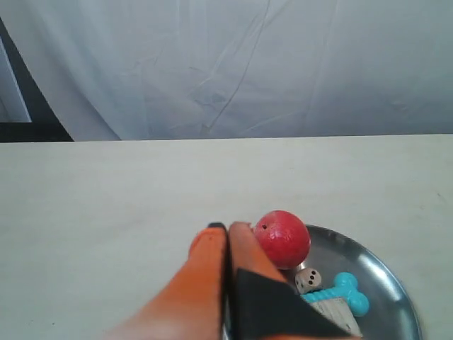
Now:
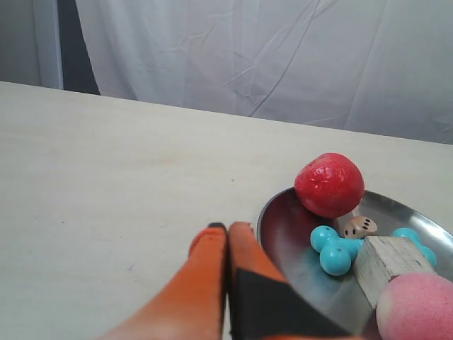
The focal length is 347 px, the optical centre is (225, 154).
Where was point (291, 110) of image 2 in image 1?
[254, 110]
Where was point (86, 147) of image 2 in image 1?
[58, 222]
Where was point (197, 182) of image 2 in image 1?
[165, 244]
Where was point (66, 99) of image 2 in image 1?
[28, 156]
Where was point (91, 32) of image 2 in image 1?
[38, 66]
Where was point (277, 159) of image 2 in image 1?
[238, 194]
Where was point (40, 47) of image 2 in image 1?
out of view
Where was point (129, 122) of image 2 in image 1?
[95, 175]
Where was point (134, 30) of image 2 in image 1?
[83, 58]
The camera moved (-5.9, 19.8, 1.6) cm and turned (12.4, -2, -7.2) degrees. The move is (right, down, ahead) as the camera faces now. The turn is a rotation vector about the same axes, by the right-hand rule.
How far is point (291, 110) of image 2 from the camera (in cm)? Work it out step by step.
In image 1: (254, 110)
Lens distortion: small
Without the rotation = (254, 110) rotated by (-12.4, 2, 7.2) degrees = (267, 190)
Disparity in y = 190 − 110 = 80 px
Pixels from centre = 190 − 154 = 36 px
Depth = (focal length × move down − pixels from centre × move ahead) / disparity = (347 × 19.8 − 36 × 1.6) / 80 = (6870.6 − 57.6) / 80 = 6813 / 80 = 85.2 cm
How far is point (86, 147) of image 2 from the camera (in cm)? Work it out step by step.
In image 1: (58, 222)
Lens distortion: small
Without the rotation = (58, 222) rotated by (-12.4, 2, 7.2) degrees = (51, 280)
Disparity in y = 280 − 147 = 133 px
Pixels from centre = 280 − 154 = 126 px
Depth = (focal length × move down − pixels from centre × move ahead) / disparity = (347 × 19.8 − 126 × 1.6) / 133 = (6870.6 − 201.6) / 133 = 6669 / 133 = 50.1 cm
